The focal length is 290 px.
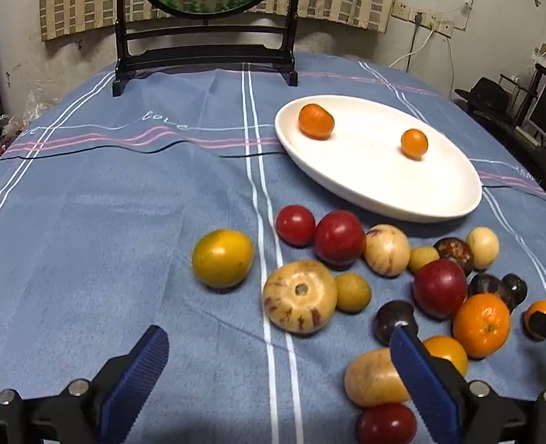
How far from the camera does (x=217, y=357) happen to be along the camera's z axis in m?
0.156

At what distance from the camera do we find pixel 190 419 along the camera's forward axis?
4.99 inches

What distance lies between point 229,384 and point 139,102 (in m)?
0.430

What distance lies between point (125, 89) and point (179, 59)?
0.124 meters

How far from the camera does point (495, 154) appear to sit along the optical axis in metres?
0.415

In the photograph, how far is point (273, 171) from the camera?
0.296 metres

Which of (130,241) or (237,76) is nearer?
(130,241)

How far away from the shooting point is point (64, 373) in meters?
0.129

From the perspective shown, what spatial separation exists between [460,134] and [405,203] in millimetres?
302

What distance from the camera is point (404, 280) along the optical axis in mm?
212

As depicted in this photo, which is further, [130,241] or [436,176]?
[436,176]

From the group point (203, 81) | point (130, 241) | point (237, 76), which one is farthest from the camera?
point (237, 76)

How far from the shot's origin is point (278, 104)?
16.94 inches

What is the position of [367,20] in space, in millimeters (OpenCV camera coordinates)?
(361, -801, 905)

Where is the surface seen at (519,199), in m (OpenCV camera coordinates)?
(0.367, -0.043, 0.323)

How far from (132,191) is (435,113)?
21.75 inches

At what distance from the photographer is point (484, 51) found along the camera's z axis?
101.8cm

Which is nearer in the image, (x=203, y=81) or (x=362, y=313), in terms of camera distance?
(x=362, y=313)

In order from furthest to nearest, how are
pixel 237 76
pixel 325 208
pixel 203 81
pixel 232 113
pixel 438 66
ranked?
pixel 438 66 → pixel 237 76 → pixel 203 81 → pixel 232 113 → pixel 325 208

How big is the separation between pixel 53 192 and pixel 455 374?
0.343 m

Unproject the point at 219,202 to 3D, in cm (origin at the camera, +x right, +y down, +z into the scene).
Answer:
(-4.6, -1.8, 25.1)

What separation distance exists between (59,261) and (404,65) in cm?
142.3

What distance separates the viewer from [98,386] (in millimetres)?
64
